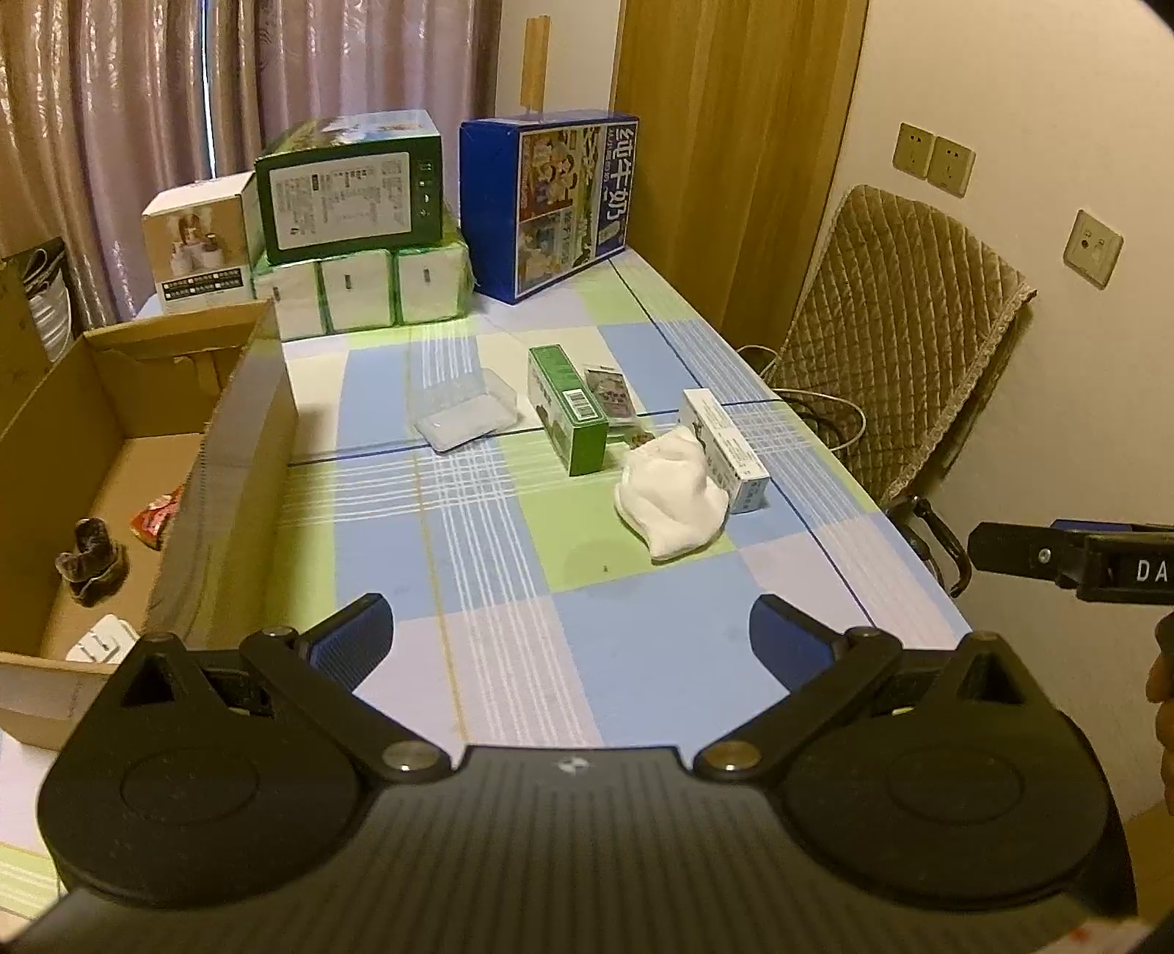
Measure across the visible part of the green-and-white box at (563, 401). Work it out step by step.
Actual size ≈ 12.6 cm
Opposite edges: (535, 347), (600, 469)
Apparent size = sqrt((600 - 535)^2 + (469 - 347)^2) = 138 px
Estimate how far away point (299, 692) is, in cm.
7.1
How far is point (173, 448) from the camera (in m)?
0.428
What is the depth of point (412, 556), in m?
0.383
